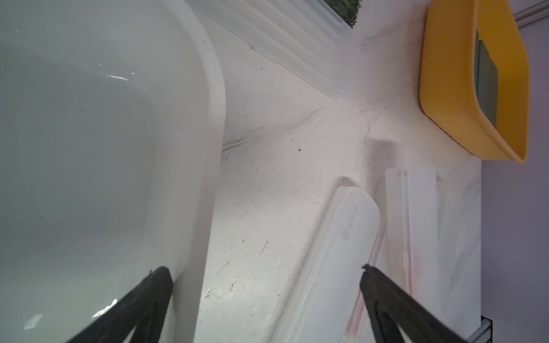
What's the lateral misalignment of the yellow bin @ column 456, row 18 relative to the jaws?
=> Roughly 27.6 centimetres to the right for the yellow bin.
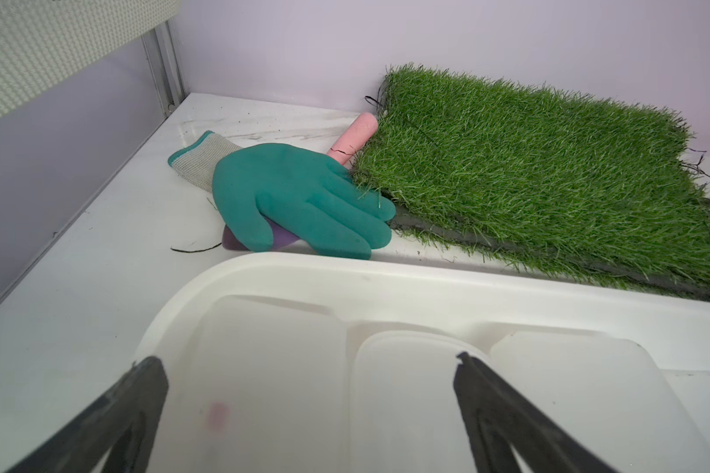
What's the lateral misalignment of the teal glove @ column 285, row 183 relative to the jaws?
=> Roughly 2.7 centimetres to the left for the teal glove.
